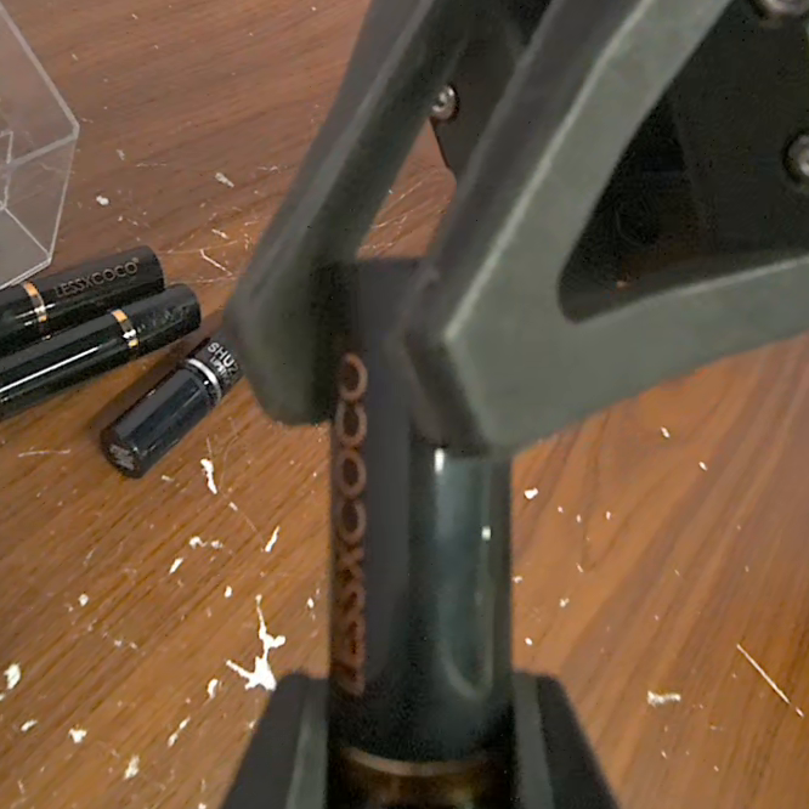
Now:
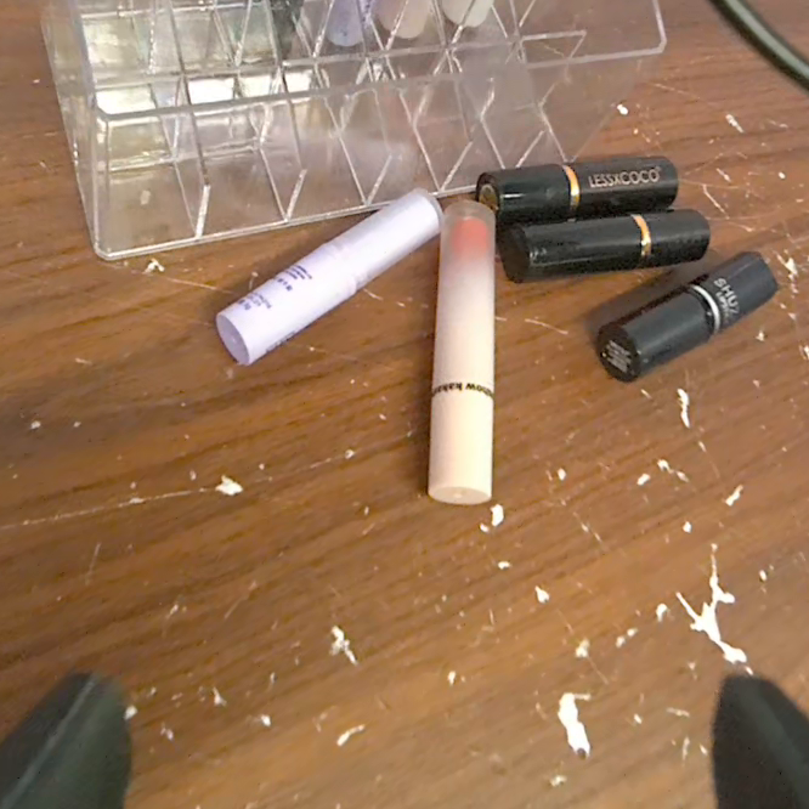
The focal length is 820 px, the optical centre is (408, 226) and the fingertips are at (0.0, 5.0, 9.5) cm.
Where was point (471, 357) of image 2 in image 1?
out of view
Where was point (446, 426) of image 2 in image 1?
out of view
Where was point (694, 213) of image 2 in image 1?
[184, 285]
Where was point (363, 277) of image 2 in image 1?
out of view
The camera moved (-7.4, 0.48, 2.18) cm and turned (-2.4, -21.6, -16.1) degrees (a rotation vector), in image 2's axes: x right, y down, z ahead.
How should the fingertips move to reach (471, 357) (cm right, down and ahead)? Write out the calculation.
Same point in image 1: out of view, so can't triangulate
Depth ≈ 25.4 cm
Right of the camera ≈ 2.0 cm
Down from the camera ≈ 3.8 cm
Offset = (right, down, depth) - fingertips = (2.0, 3.8, 25.4) - (0.0, 5.0, 9.5) = (2.0, -1.2, 15.9) cm
Between the fingers? no
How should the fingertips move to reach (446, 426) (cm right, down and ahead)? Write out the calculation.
Same point in image 1: out of view, so can't triangulate
Depth ≈ 24.5 cm
Right of the camera ≈ 1.1 cm
Down from the camera ≈ 5.6 cm
Offset = (right, down, depth) - fingertips = (1.1, 5.6, 24.5) - (0.0, 5.0, 9.5) = (1.1, 0.6, 15.0) cm
Between the fingers? no
